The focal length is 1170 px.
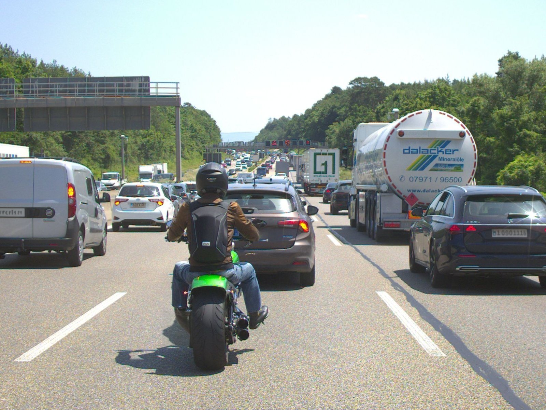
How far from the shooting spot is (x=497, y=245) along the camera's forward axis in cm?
1550

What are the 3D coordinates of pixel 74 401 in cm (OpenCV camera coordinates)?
(-138, 136, 818)

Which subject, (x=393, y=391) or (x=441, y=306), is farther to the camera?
(x=441, y=306)

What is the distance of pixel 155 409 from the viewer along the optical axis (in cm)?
780

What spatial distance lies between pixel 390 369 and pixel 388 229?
20305mm

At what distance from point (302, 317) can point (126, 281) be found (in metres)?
5.13

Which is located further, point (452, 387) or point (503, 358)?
point (503, 358)

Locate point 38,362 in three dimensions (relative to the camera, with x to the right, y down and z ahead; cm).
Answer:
(-197, 131, 983)

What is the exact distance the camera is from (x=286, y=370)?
9.41 m

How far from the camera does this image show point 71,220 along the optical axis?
19888 millimetres

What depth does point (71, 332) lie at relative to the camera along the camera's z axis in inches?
461

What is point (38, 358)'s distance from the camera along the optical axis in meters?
10.1

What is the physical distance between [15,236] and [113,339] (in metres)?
9.13

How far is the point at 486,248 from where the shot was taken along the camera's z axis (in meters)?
15.5

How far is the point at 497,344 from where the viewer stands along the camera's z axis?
36.5 feet

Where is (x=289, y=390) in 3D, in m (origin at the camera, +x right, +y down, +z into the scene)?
(0.12, 1.35, 8.58)

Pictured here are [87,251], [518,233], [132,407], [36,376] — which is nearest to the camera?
[132,407]

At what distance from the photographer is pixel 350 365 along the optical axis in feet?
31.7

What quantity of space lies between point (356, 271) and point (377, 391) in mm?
11131

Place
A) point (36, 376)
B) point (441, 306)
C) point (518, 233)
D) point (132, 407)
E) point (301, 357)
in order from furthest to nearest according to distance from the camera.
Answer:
point (518, 233)
point (441, 306)
point (301, 357)
point (36, 376)
point (132, 407)

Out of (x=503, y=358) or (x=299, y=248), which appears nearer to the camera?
(x=503, y=358)

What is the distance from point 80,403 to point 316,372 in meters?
2.12

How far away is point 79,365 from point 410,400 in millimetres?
2986
